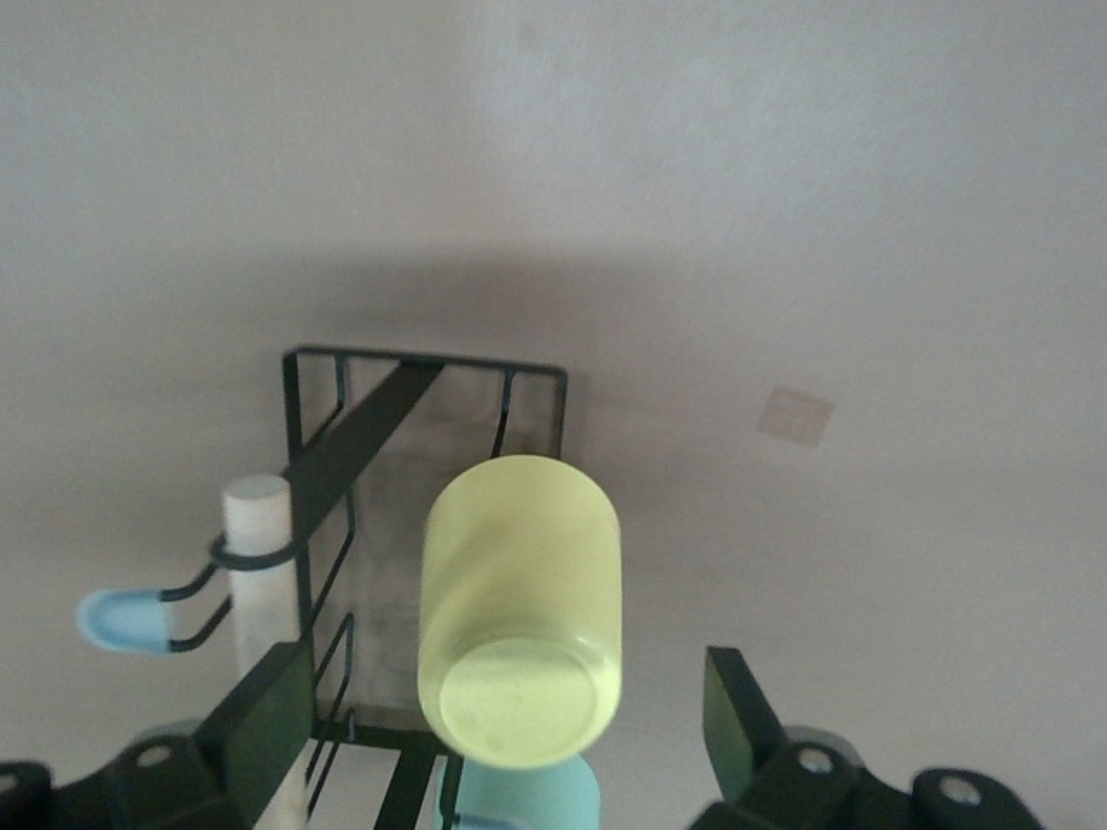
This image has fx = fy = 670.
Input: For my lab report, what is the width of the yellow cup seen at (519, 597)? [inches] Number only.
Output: 2.5
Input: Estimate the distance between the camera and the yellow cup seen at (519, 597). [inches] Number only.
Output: 7.8
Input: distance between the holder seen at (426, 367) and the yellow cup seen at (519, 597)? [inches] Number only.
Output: 5.3
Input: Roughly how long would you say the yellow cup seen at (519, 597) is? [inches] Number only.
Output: 4.0
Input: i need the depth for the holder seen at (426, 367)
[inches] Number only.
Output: 11.9
